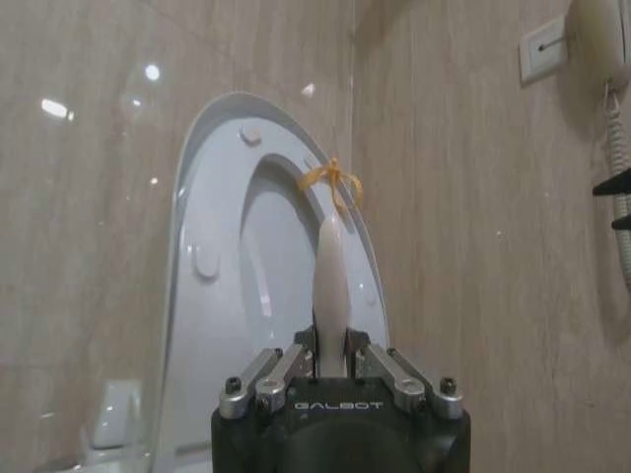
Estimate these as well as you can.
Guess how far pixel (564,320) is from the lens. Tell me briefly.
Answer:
0.617 m or so.
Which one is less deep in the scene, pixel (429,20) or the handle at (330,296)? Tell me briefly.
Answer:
The handle at (330,296), by the look of it.
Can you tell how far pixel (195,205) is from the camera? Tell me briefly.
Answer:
Approximately 0.422 m.
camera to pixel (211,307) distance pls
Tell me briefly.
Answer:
Roughly 0.383 m from the viewpoint.
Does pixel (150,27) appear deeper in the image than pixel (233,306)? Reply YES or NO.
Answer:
YES.
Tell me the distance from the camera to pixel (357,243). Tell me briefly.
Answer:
0.615 m or so.
